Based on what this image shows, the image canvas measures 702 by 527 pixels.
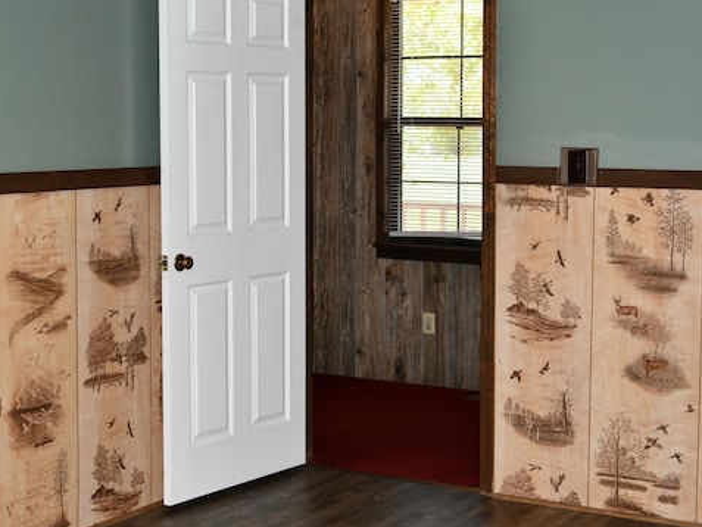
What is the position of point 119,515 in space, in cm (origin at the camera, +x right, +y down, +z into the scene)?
(-86, 93, 483)

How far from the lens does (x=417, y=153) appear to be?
23.6ft

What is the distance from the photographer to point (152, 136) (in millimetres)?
4875

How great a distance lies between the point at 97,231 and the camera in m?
4.62

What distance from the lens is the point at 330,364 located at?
24.8ft

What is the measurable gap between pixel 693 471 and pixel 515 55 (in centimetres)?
167

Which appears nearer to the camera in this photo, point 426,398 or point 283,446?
point 283,446

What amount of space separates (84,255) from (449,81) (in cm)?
302

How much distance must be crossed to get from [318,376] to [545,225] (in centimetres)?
286

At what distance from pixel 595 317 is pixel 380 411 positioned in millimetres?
1985

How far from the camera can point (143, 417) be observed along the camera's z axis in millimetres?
4902

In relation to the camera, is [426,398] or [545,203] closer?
[545,203]

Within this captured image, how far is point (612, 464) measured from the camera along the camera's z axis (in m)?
4.91

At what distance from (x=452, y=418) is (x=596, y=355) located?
1.67 meters

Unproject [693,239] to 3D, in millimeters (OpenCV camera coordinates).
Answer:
(1221, -87, 4671)

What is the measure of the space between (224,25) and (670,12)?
1631 millimetres

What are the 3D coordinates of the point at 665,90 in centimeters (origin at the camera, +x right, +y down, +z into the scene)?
(113, -62, 470)

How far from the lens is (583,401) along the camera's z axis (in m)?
4.94

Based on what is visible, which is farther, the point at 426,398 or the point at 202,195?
the point at 426,398

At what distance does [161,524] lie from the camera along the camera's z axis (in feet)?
15.6

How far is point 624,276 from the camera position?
4814mm
